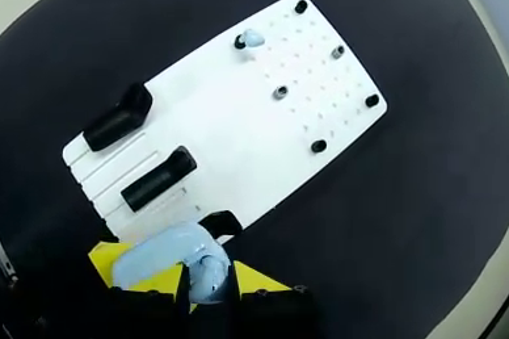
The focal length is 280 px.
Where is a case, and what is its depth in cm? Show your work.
Location: (158, 250)
Edge pixels: (127, 249), (228, 268)
Apparent span = sqrt((228 - 127)^2 + (268 - 249)^2) = 103 px
True span: about 4.2 cm
Distance = focal length * true span / apparent span = 280 * 4.2 / 103 = 11.4 cm
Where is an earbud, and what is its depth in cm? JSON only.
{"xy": [207, 279], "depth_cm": 10.7}
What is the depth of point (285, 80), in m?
0.246
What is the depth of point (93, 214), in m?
0.241
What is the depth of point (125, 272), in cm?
10.2
